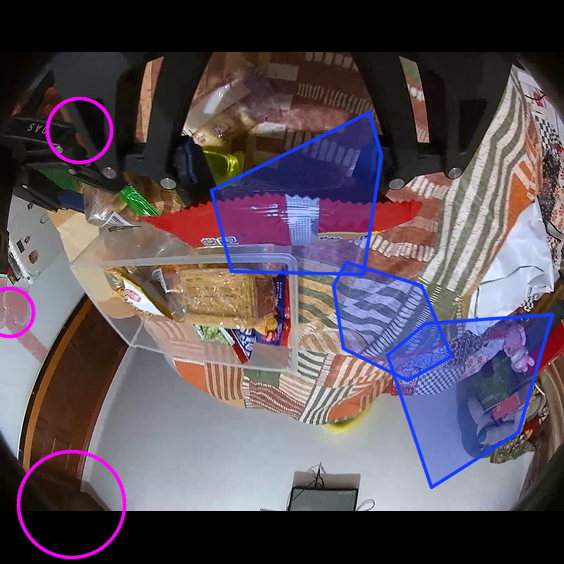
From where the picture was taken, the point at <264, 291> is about 15.8 centimetres away.
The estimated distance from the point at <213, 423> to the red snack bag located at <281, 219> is 164.1 centimetres.
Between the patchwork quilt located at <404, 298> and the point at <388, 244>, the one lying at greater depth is the patchwork quilt located at <404, 298>.
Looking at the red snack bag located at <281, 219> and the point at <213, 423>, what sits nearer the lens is the red snack bag located at <281, 219>.
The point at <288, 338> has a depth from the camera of 21.7 centimetres.
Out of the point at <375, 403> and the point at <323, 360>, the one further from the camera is the point at <375, 403>.
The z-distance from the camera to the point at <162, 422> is 125.8 centimetres.
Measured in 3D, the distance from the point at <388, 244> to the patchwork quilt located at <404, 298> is 7.1 centimetres.
